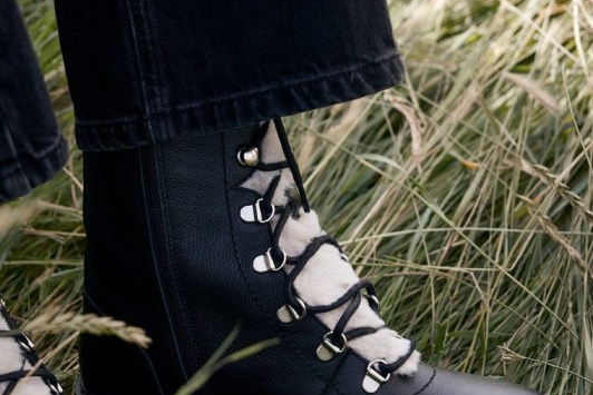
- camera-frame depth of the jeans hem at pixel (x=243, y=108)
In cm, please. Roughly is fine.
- 84 cm.
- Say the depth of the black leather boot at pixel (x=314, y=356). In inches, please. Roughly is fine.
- 35 in.
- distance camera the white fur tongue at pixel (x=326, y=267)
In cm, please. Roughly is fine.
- 89 cm.
